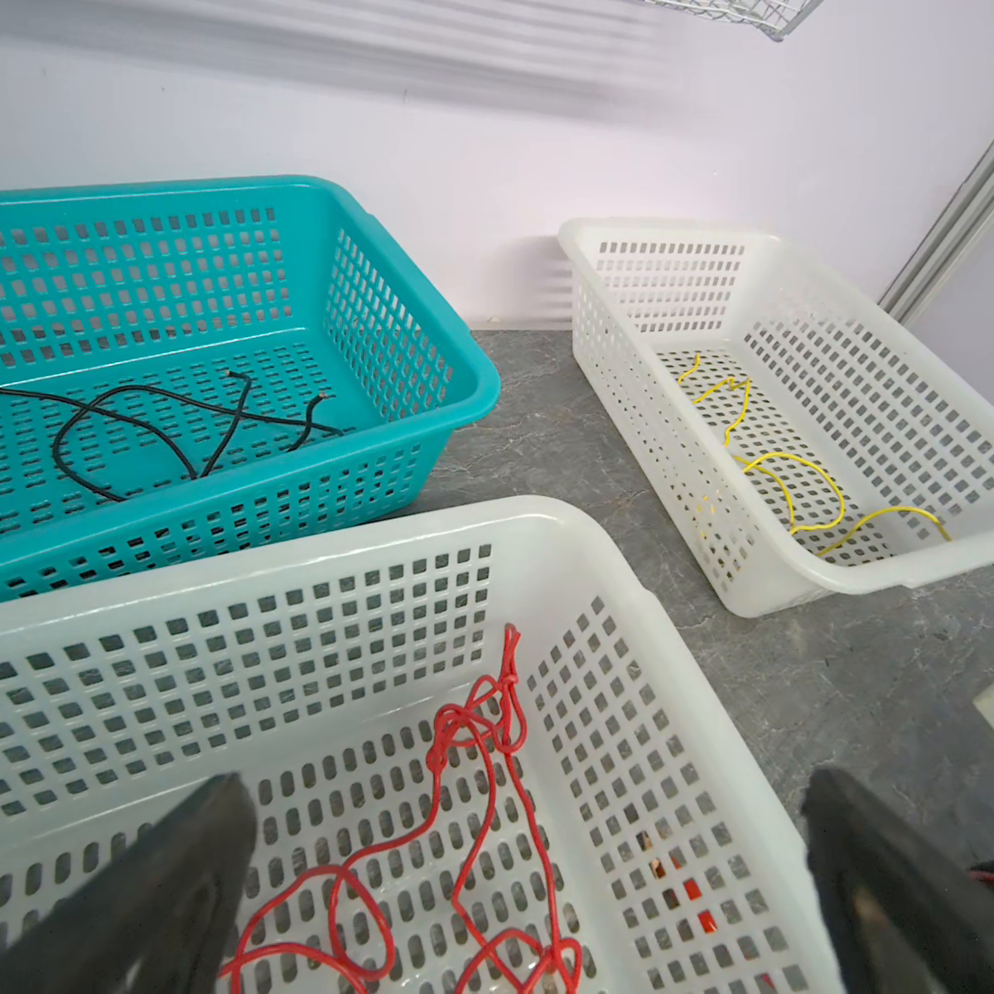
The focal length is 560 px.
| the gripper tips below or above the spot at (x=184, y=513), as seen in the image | below |
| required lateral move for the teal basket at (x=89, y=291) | left |
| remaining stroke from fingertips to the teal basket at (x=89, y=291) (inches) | 13 |
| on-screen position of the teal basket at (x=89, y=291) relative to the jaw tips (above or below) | above |
